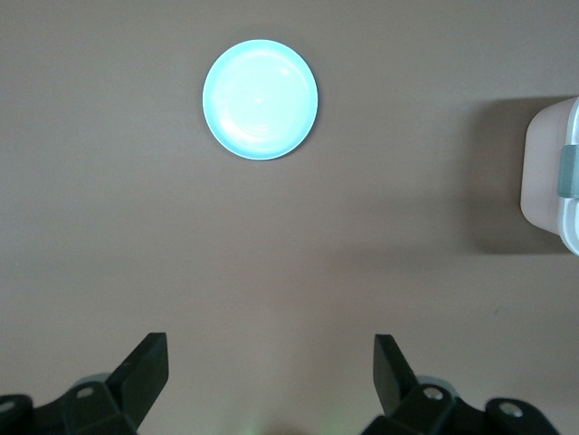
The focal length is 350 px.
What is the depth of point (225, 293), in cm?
63.3
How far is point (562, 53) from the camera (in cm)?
54.3
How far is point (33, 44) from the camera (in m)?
0.57
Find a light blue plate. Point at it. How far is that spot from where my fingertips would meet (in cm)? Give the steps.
Where the fingertips would meet: pixel (270, 354), depth: about 16.4 cm
Light blue plate: pixel (260, 90), depth: about 56.5 cm
Ahead = object depth - fingertip depth = 56.5 - 16.4 = 40.1 cm
Right of the fingertips: about -4.2 cm
Down from the fingertips: about -27.4 cm
Straight-line distance = sqrt(ahead^2 + right^2 + down^2) = sqrt(40.1^2 + (-4.2)^2 + (-27.4)^2) = 48.7 cm
